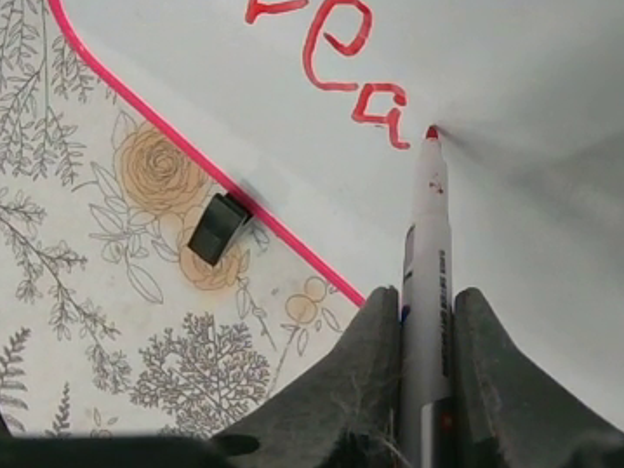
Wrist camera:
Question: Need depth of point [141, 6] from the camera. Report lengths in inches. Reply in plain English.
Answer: In camera coordinates, point [141, 6] has a depth of 9.6 inches.

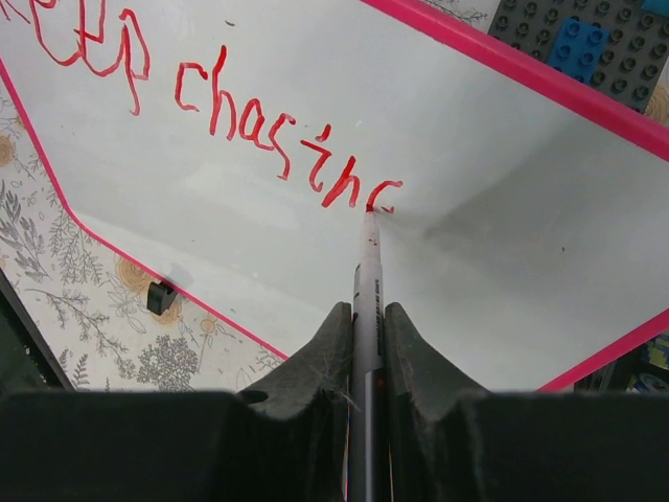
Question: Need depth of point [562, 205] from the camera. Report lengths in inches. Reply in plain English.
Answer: In camera coordinates, point [562, 205] has a depth of 5.5 inches.

